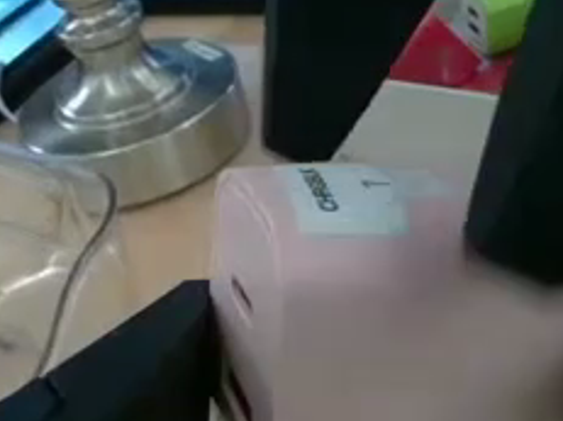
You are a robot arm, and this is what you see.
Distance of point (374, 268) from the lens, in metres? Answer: ~0.080 metres
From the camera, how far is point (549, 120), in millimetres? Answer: ~62 millimetres
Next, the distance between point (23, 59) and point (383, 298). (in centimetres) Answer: ~49.9 centimetres
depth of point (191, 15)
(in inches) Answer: ~23.3 inches
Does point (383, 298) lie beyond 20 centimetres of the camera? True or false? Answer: False
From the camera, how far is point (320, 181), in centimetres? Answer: ~8.7 centimetres
